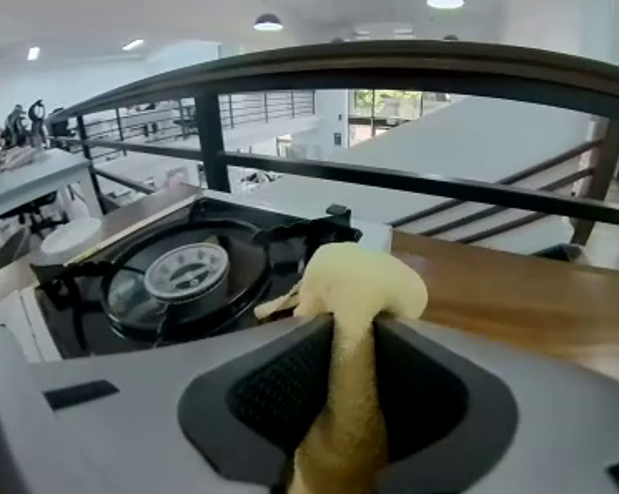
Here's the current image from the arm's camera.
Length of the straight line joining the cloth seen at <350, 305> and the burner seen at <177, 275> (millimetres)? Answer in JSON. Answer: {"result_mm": 149}
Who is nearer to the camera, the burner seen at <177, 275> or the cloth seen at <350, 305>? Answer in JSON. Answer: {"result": "cloth"}
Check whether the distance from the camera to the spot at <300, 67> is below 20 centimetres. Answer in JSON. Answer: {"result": false}
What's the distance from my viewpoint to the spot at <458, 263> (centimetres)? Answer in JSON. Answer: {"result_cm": 30.2}
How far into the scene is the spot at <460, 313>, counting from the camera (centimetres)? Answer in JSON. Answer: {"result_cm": 23.8}
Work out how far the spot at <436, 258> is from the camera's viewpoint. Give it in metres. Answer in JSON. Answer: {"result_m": 0.317}
